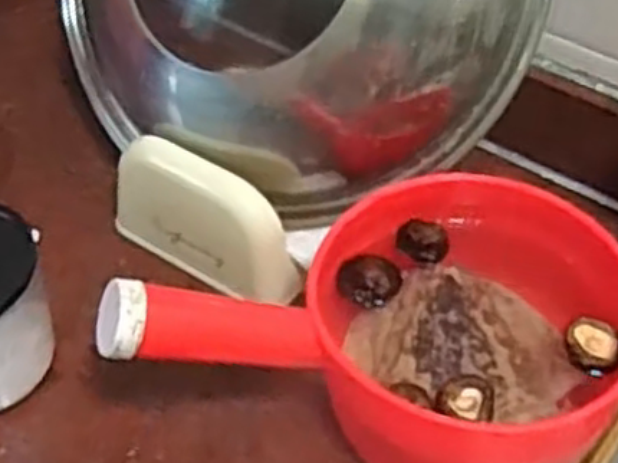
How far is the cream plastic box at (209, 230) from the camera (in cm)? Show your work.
Edge pixels: (116, 172), (304, 281)
Physical size ≈ 13.9 cm
Size in pixels = √((304 − 116)² + (281 − 172)²) = 217 px
Focal length ≈ 960 px
Depth = focal length × physical size / size in pixels = 960 × 13.9 / 217 = 61.5 cm
